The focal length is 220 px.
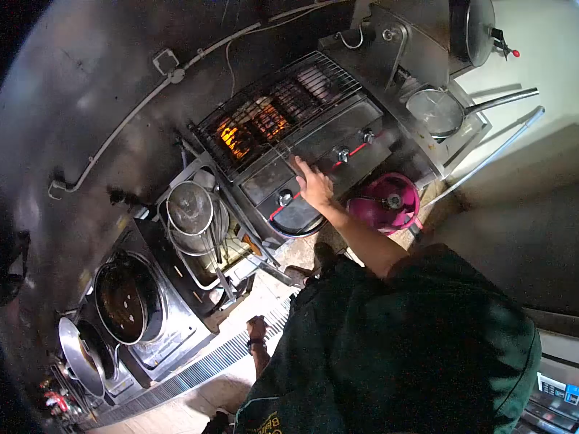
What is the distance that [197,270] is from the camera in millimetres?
771

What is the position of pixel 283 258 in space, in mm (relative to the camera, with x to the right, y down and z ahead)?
(-38, 267, 1428)

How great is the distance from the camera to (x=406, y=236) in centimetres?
138.3

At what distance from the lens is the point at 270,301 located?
4.672 ft

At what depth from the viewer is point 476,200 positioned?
1181 millimetres

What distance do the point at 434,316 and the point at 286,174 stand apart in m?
0.55

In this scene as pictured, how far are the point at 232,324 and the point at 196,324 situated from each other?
812 mm

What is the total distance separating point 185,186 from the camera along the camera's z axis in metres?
0.75

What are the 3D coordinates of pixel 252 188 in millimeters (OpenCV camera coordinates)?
(-112, -84, 665)

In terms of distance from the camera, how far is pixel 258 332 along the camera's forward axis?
60.6 cm

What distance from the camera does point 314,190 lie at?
22.34 inches

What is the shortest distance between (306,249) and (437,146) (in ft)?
3.29

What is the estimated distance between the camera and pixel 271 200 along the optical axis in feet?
2.27

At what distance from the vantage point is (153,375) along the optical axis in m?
0.66

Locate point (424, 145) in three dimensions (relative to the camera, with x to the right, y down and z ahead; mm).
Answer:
(504, -278, 702)

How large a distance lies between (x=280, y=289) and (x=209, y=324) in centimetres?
71.5
